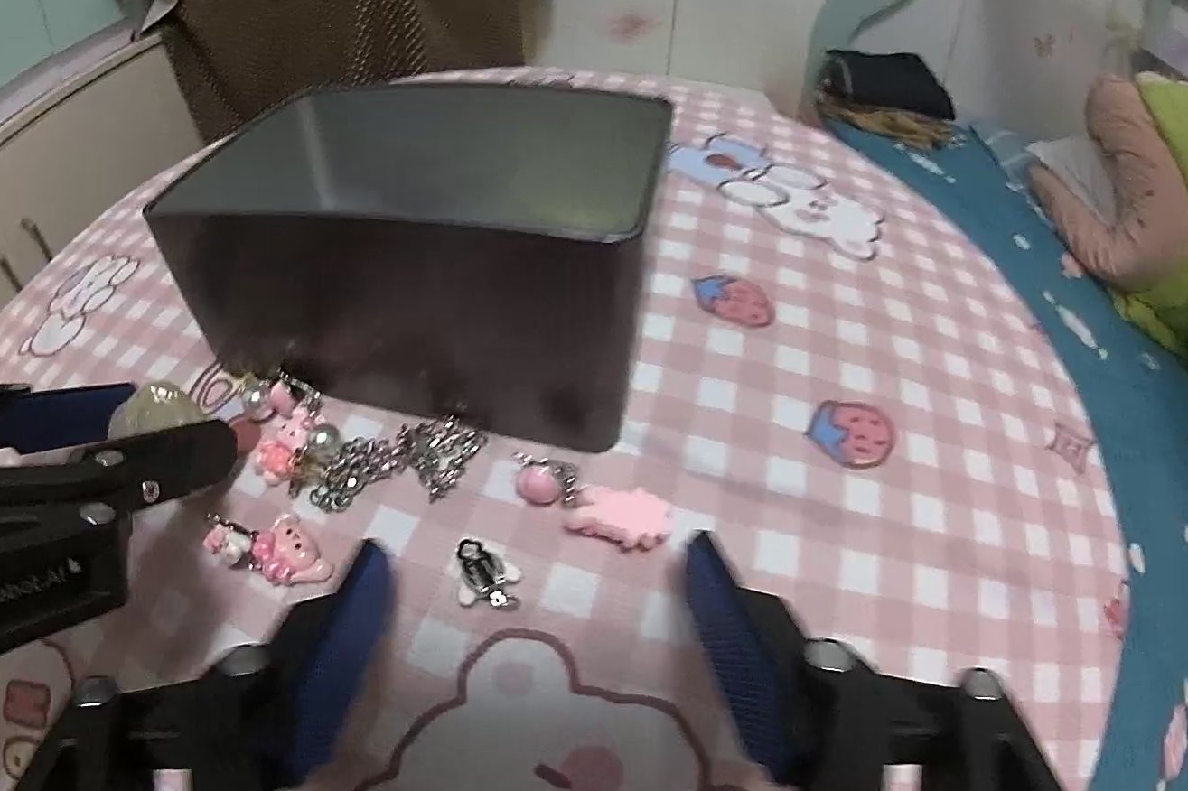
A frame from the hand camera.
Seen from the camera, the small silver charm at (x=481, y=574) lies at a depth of 132 millimetres.
